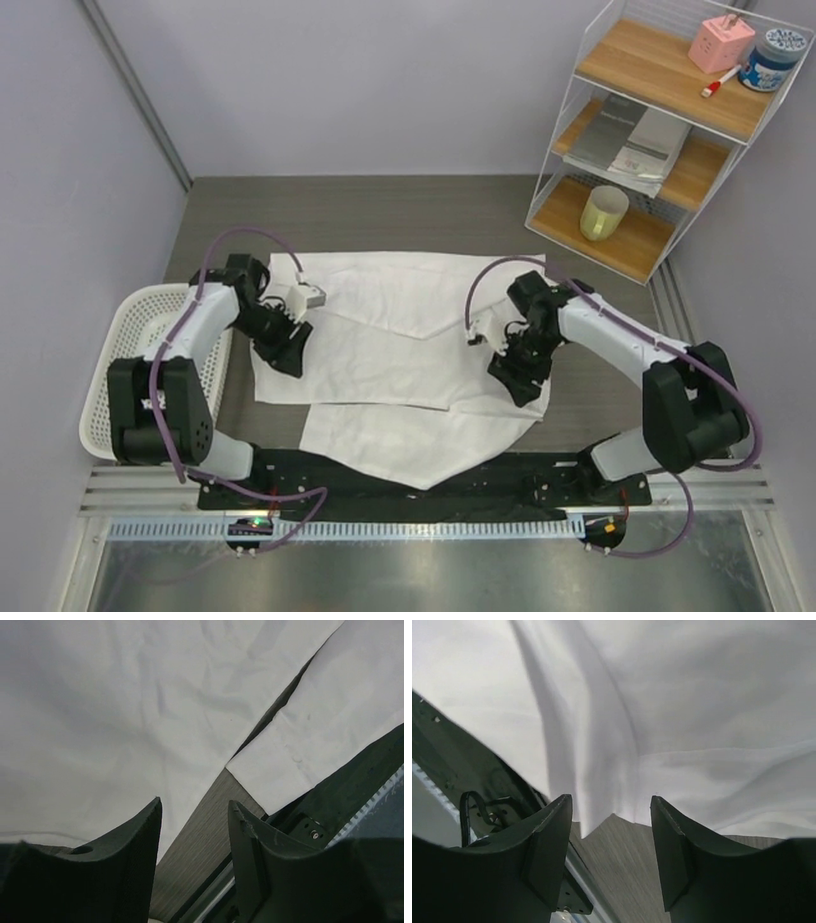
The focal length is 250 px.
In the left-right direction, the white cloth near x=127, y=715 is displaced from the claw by 4.9 centimetres left.
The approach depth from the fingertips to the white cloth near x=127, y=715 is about 6.0 centimetres.
